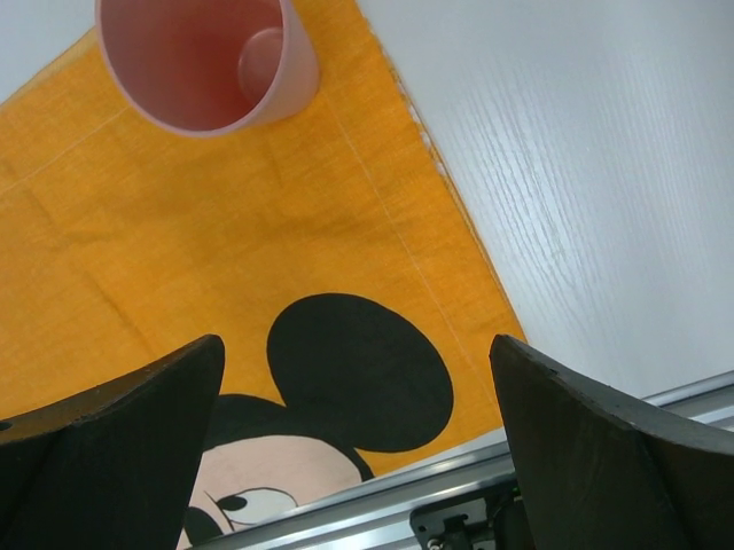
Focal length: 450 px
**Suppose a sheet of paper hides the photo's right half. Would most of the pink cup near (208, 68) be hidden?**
No

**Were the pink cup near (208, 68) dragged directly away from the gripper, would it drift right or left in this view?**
Left

